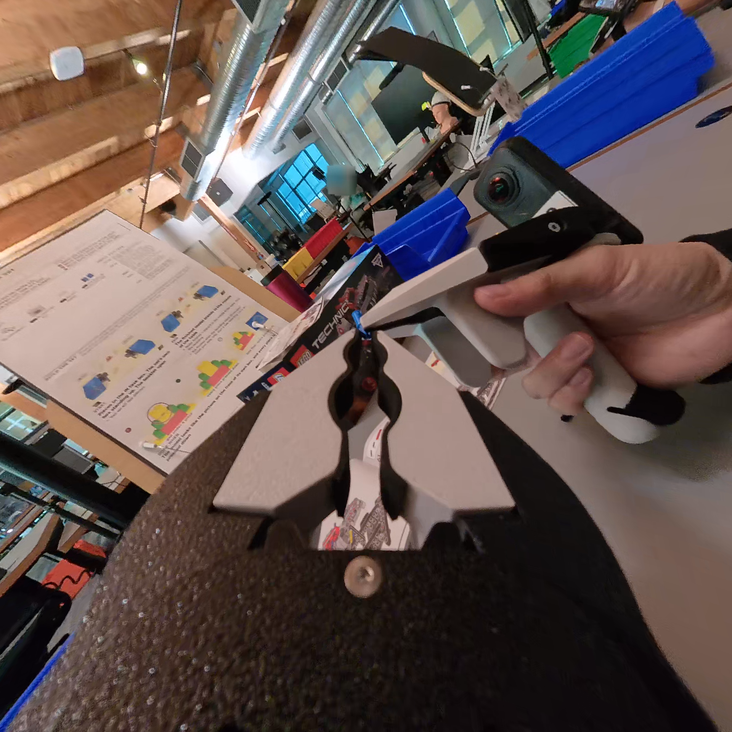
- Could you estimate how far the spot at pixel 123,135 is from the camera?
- Looks like 380.1 cm.
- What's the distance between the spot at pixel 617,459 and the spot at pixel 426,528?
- They're about 20.3 cm apart.
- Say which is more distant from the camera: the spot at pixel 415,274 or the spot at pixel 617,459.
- the spot at pixel 415,274
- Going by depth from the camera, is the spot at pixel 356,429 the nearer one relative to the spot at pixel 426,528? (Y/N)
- N
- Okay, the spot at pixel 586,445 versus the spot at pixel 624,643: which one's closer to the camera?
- Looks like the spot at pixel 624,643.
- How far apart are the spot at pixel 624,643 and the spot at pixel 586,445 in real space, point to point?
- Approximately 21.2 cm.
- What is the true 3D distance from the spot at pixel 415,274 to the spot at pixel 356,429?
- About 32.6 cm.
